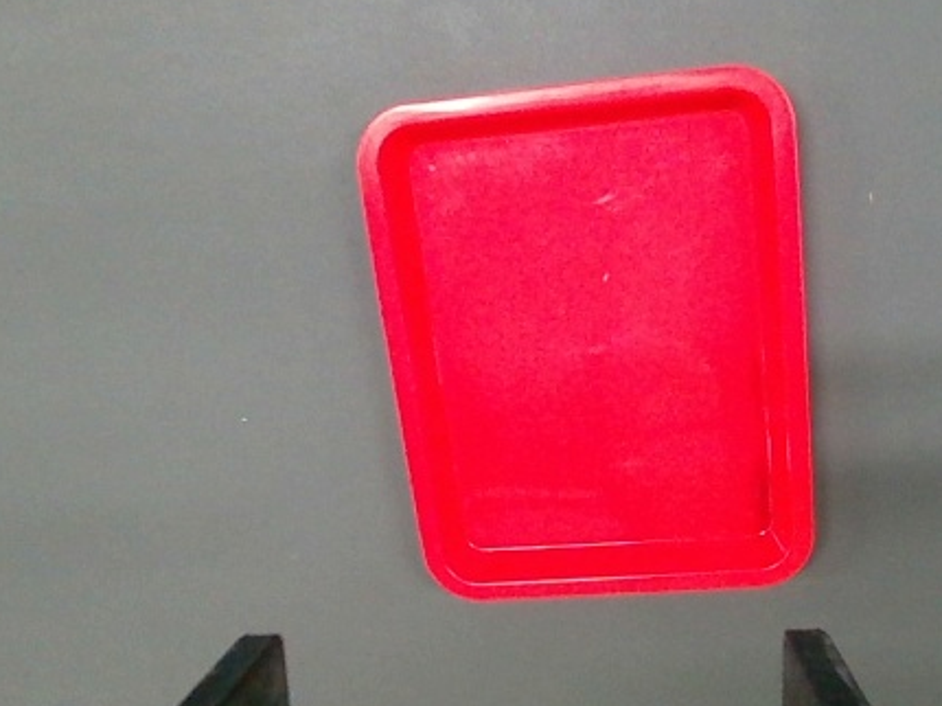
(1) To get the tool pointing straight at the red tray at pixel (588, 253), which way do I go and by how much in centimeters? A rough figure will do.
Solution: right: 1 cm / up: 10 cm
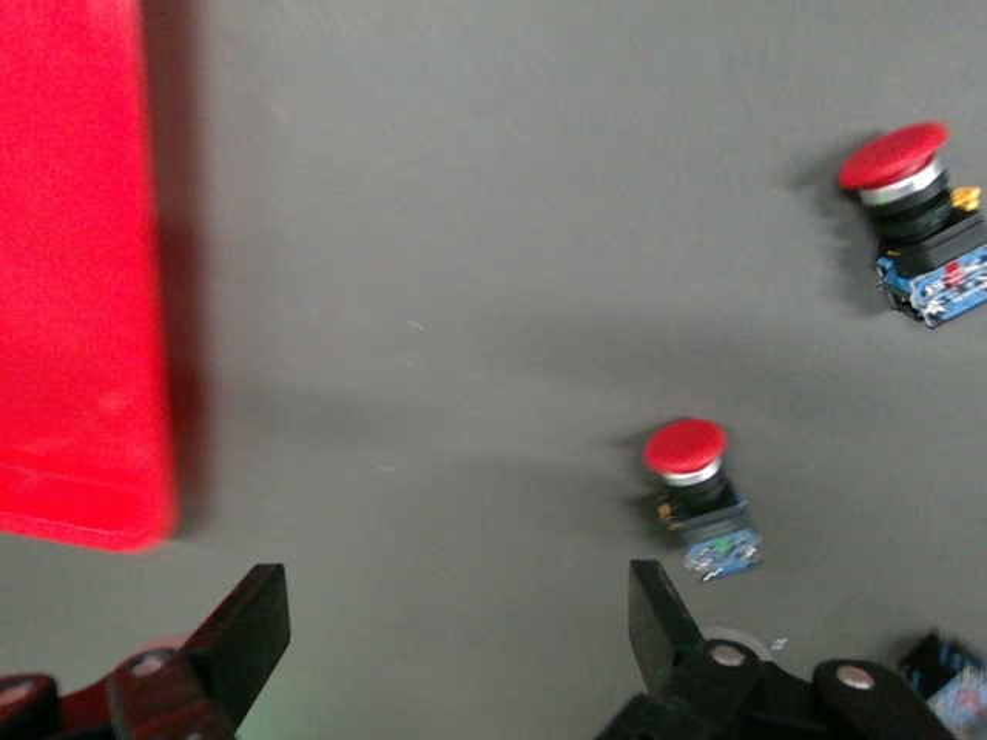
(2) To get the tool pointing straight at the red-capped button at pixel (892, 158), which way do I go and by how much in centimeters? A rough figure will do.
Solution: right: 16 cm / up: 14 cm
